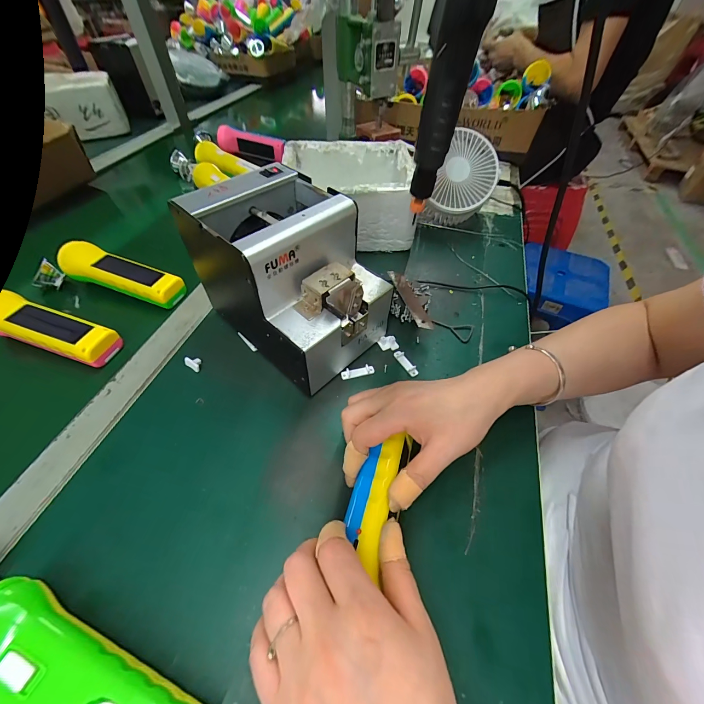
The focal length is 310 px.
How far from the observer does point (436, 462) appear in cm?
22.9

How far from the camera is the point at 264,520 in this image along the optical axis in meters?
0.255

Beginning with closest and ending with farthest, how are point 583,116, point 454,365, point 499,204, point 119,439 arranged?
point 119,439, point 454,365, point 499,204, point 583,116

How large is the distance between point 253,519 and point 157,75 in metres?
0.934

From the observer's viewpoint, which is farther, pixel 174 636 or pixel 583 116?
pixel 583 116

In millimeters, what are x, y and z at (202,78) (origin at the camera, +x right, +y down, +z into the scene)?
(-408, -747, 851)

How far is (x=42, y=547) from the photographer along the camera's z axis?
0.233 meters

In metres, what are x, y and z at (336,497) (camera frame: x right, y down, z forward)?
(-0.014, 0.127, 0.270)

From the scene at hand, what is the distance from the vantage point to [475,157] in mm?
479

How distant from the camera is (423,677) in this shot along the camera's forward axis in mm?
152

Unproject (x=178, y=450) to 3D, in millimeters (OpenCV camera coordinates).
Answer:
(-158, 90, 285)

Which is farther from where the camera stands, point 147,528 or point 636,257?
point 636,257

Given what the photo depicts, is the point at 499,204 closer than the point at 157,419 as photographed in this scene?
No

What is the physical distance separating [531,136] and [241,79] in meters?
0.846

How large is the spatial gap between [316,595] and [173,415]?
0.219 meters

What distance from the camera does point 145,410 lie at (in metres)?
0.308

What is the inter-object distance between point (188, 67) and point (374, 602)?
1.208 metres

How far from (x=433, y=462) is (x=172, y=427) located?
242 mm

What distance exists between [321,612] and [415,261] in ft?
1.405

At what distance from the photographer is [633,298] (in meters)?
1.472

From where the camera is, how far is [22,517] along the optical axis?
247mm

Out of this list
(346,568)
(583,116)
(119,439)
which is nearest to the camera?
(346,568)

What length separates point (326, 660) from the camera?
0.149 metres
